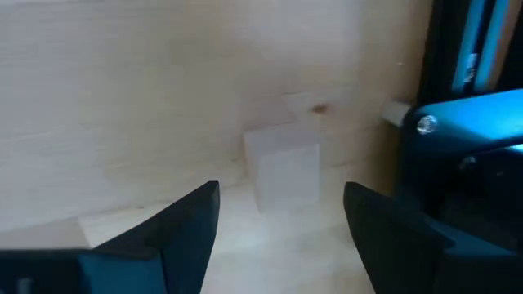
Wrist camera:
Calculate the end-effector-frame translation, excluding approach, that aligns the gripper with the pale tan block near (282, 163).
left: 0.0 centimetres, then up: 0.6 centimetres
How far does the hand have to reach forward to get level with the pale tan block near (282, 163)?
1.4 centimetres
